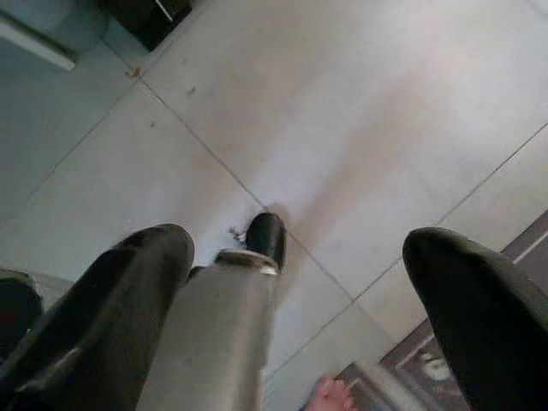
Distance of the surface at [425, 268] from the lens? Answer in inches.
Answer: About 3.6 in.
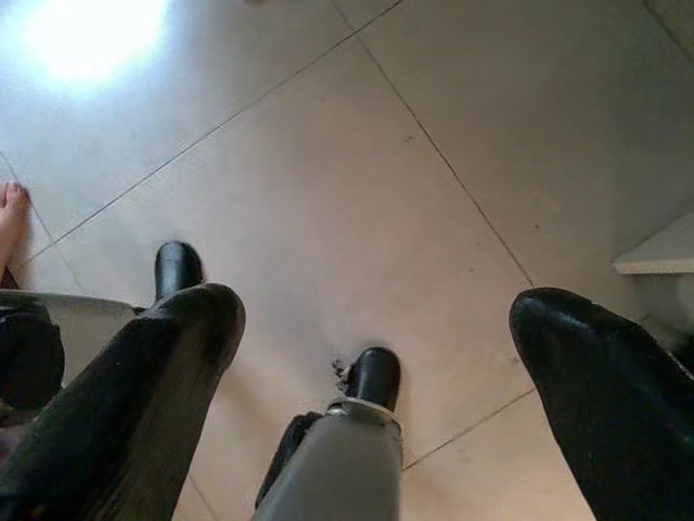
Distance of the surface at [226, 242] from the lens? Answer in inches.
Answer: About 26.3 in.
